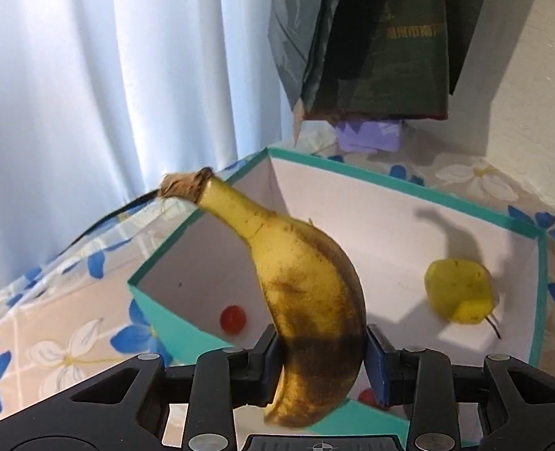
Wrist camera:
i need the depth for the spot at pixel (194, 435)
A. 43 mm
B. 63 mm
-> B. 63 mm
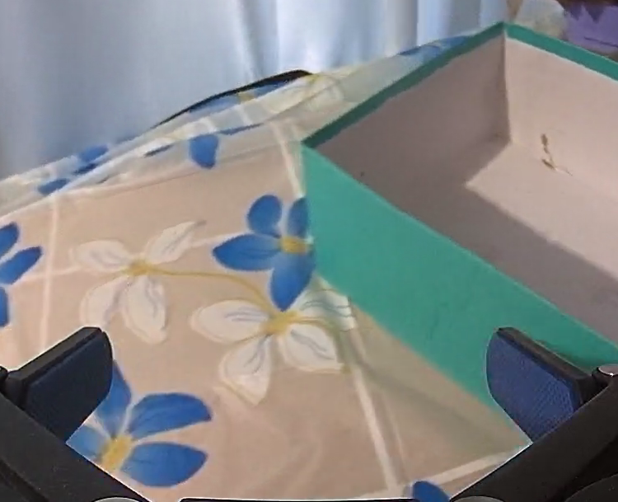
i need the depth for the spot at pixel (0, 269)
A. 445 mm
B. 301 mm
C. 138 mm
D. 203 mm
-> A. 445 mm
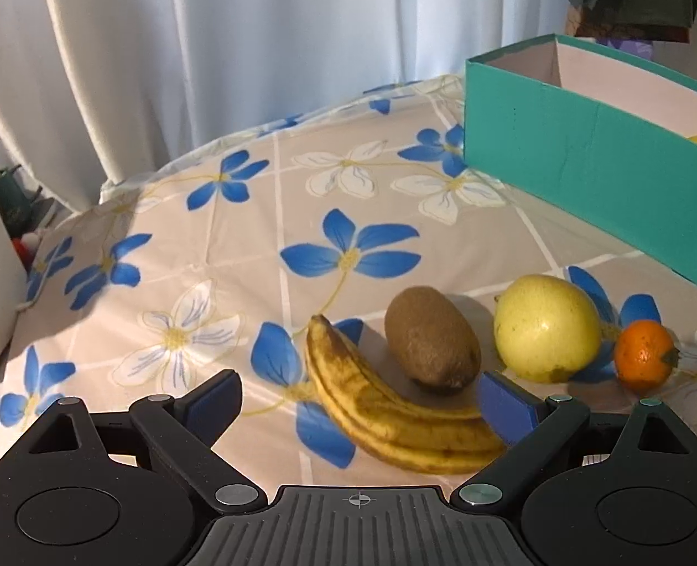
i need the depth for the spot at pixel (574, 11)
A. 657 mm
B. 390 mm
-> B. 390 mm
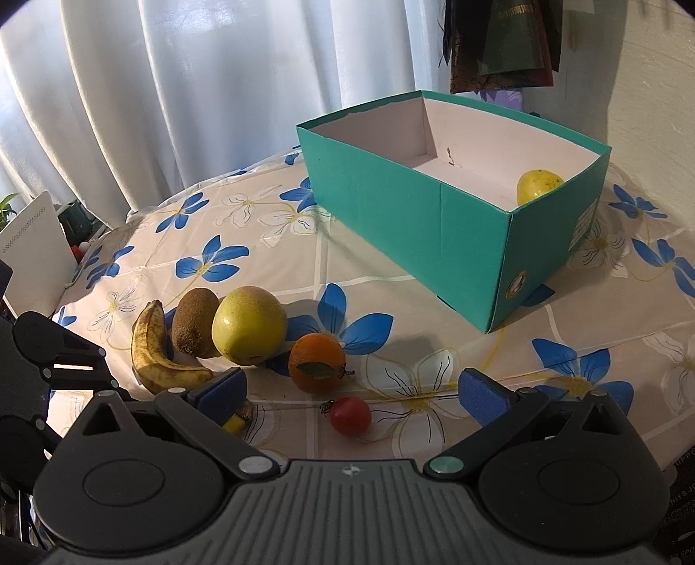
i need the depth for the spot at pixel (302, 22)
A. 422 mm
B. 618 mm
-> A. 422 mm
